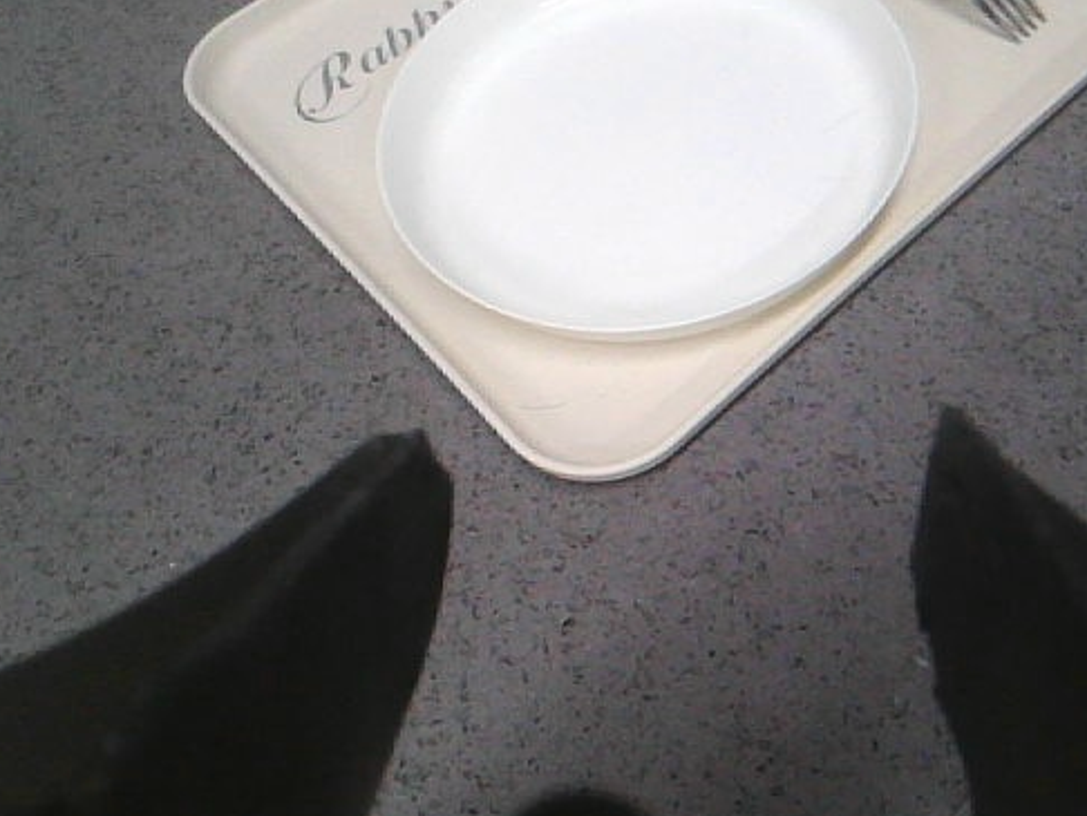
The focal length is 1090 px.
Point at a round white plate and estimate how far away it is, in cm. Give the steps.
Pixel: (663, 121)
Edge pixels: (381, 131), (913, 131)
Apparent size = 913 − 381 = 532 px
Actual size ≈ 18.1 cm
Depth = focal length × actual size / apparent size = 1090 × 18.1 / 532 = 37.1 cm
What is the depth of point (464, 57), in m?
0.407
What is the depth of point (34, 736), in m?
0.065
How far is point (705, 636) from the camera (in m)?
0.287
